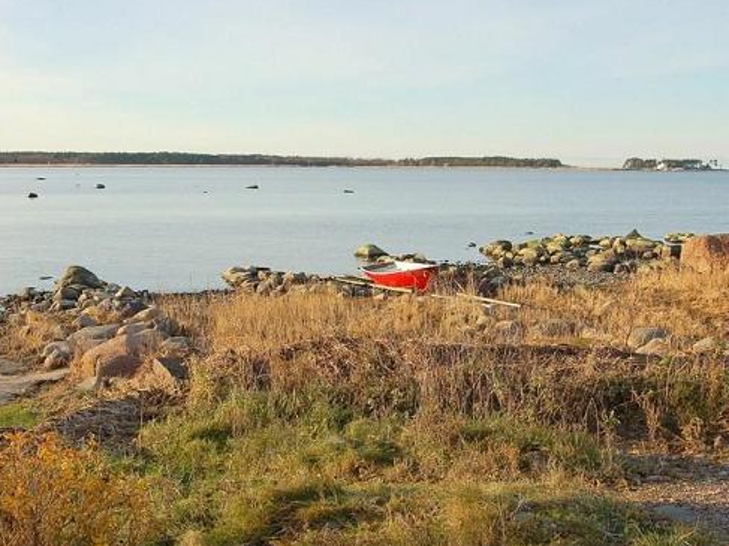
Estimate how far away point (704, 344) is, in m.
11.305
